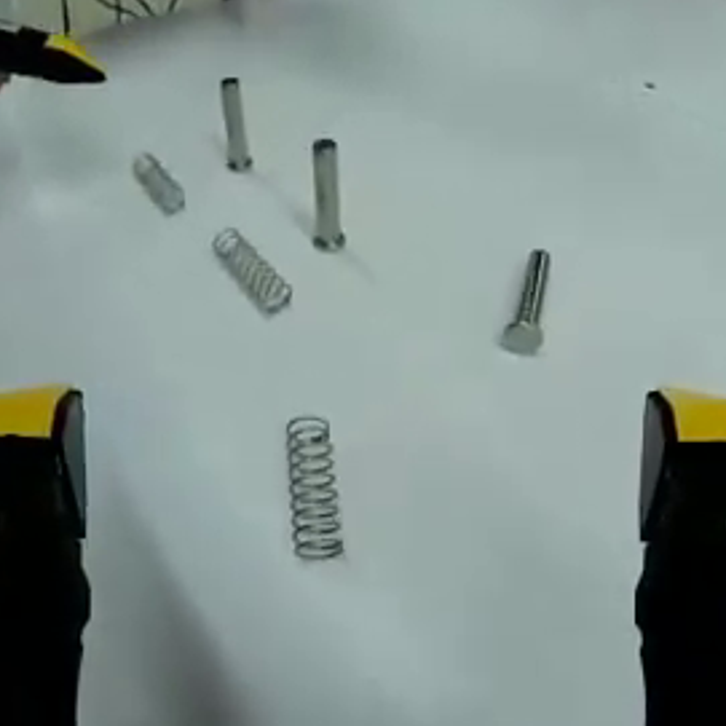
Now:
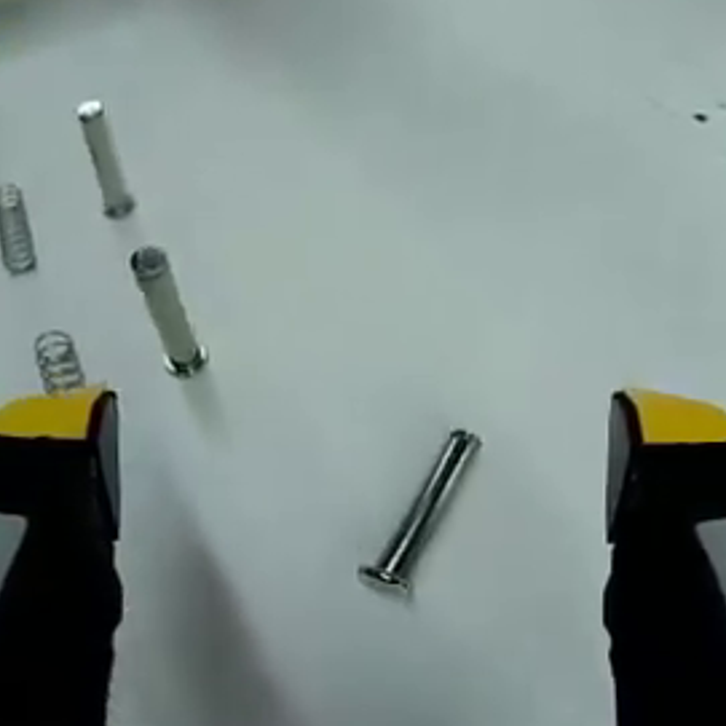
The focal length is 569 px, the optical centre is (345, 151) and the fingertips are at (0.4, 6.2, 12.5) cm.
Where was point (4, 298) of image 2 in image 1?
[162, 233]
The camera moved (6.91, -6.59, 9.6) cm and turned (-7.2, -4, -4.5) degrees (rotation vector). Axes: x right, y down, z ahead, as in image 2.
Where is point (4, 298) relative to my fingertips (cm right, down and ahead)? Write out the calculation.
Match in image 1: (162, 233)
Lens distortion: too large to triangulate
Estimated depth: about 20.9 cm
Right of the camera: about -14.8 cm
Down from the camera: about 6.4 cm
From the fingertips = (right, down, depth) - fingertips = (-14.8, 6.4, 20.9) - (0.4, 6.2, 12.5) = (-15.2, 0.2, 8.4) cm
Would the fingertips close on that exact spot? no
